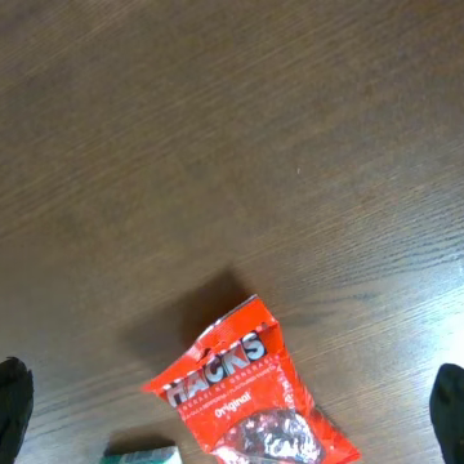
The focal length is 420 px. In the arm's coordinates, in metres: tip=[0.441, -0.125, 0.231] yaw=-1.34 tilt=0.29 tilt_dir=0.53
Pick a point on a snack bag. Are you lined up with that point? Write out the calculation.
Snack bag: at (235, 391)
Spot straight below the gripper: (257, 228)
Error right in the picture ≈ -0.015 m
Error up in the picture ≈ -0.119 m
Picture right, in the arm's axes = (cos(yaw), sin(yaw)) = (cos(-1.34), sin(-1.34)) = (0.229, -0.973)
Picture up, in the arm's axes = (-sin(yaw), cos(yaw)) = (0.973, 0.229)
Move = error right × picture right + error up × picture up = -0.015 × (0.229, -0.973) + (-0.119) × (0.973, 0.229) = (-0.119, -0.013) m
Target = tip + move = (0.441, -0.125) + (-0.119, -0.013) = (0.322, -0.138) m
Length of the move = √((-0.119)² + (-0.013)²) = 0.120 m
Lined up (within 0.02 m)? 0.120 ≥ 0.02, so no
